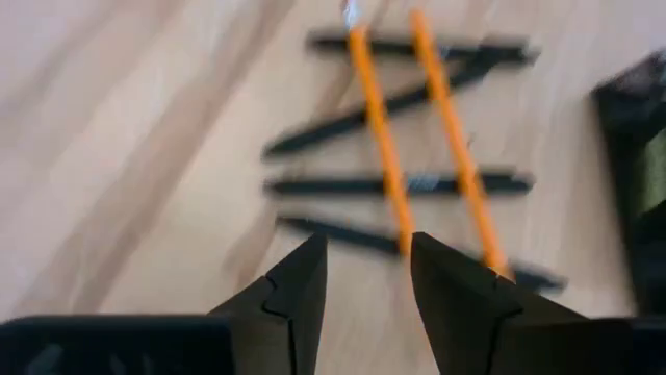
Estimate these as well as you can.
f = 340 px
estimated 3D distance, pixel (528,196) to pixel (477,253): 48mm.
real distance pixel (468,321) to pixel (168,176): 129mm.
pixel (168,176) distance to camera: 143mm.
